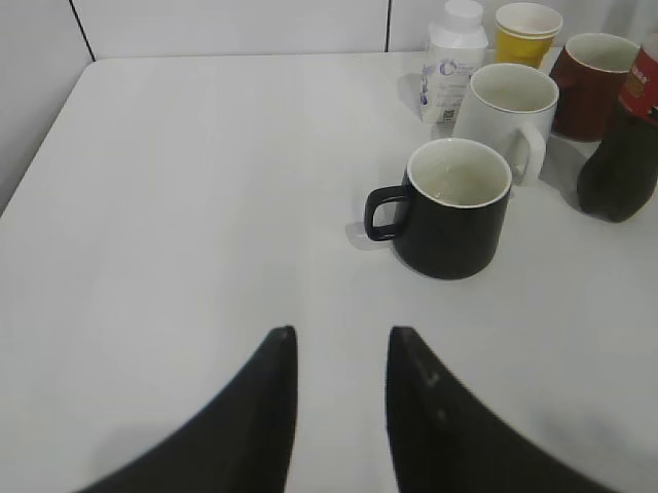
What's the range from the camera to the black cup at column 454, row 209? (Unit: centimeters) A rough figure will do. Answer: 37 centimeters
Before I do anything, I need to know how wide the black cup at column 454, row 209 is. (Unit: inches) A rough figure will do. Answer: 4 inches
